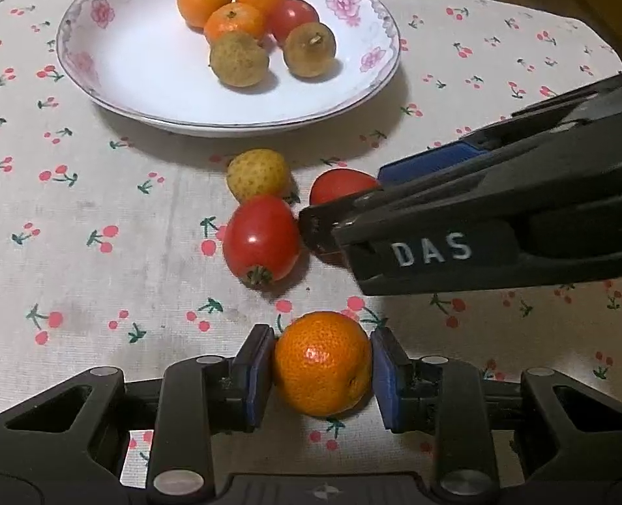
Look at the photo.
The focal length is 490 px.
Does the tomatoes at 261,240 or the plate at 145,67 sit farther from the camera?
The plate
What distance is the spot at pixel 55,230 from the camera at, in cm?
18.4 cm
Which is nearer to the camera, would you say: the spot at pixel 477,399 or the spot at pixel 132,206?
The spot at pixel 477,399
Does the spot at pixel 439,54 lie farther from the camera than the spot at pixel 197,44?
Yes
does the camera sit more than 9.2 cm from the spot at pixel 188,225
Yes
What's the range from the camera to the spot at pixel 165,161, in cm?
21.2 cm
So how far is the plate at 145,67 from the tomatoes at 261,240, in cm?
13.7 cm
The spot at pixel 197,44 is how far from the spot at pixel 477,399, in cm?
24.4 cm
